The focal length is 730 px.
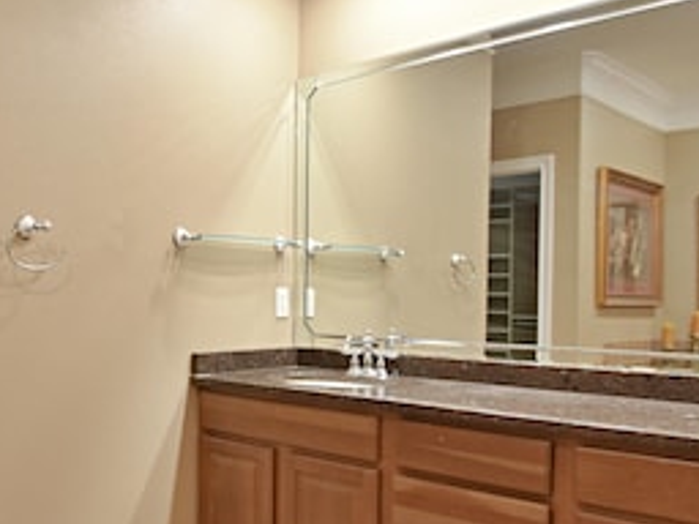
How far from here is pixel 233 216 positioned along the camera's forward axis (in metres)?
2.74

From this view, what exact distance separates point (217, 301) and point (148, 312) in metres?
0.34

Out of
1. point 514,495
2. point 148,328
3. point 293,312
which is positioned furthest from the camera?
point 293,312

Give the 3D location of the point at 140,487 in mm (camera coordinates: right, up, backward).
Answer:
(-704, -765, -2322)

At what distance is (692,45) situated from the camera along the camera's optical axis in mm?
2408

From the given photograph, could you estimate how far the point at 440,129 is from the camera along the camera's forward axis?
2847 millimetres

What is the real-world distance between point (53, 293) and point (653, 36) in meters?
1.89

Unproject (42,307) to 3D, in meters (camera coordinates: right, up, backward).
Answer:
(-0.91, -0.13, -2.01)

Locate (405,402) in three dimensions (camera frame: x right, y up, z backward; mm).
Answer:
(130, -398, -2125)

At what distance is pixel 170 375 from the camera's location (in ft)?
8.04

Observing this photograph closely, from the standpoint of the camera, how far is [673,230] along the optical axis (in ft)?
7.93

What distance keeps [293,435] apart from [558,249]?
1029 millimetres

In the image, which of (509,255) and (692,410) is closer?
(692,410)

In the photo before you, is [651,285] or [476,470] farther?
[651,285]

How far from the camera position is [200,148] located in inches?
102

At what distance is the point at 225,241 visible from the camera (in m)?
2.67

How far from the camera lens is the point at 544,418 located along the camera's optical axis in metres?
1.92

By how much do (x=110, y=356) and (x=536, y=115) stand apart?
1582 mm

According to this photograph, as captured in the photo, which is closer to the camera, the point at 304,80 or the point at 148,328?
the point at 148,328

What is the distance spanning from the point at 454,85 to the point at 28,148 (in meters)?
1.52

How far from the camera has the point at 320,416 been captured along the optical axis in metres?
2.26

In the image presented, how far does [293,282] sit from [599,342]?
1.09 metres

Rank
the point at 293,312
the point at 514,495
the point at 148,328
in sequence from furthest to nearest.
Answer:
1. the point at 293,312
2. the point at 148,328
3. the point at 514,495
